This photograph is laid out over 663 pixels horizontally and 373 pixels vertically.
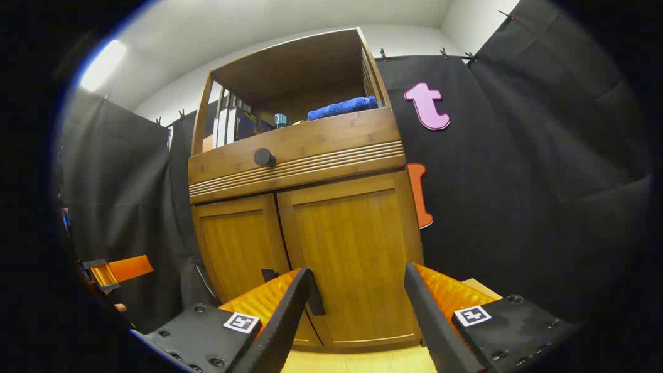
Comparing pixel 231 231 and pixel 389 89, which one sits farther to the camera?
pixel 389 89

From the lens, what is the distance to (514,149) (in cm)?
67.1

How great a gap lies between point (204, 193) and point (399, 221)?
481mm

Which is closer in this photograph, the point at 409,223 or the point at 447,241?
the point at 409,223

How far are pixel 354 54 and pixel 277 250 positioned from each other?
837 millimetres

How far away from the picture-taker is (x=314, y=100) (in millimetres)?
885

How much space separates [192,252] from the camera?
92.5 centimetres

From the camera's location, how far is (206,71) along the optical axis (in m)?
1.132

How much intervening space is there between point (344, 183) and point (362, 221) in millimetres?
95

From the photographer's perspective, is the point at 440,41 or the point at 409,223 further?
the point at 440,41

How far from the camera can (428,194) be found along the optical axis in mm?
836

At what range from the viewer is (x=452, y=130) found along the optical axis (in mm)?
819

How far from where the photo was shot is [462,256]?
773 millimetres

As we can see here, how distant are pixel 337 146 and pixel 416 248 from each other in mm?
295

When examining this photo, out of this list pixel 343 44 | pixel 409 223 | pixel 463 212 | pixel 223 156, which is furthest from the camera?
pixel 463 212

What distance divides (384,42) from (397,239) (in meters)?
1.364

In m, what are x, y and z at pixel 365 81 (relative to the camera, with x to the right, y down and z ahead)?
(0.129, -0.483, 0.702)

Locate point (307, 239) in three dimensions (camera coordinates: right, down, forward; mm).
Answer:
(-53, 127, 411)

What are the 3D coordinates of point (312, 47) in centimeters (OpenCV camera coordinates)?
(-8.8, -60.0, 59.4)

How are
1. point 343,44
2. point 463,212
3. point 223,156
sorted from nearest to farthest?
point 223,156, point 343,44, point 463,212

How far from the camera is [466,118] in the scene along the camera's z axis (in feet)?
2.625

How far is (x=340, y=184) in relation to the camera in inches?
15.99

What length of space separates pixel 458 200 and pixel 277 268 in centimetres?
82.0
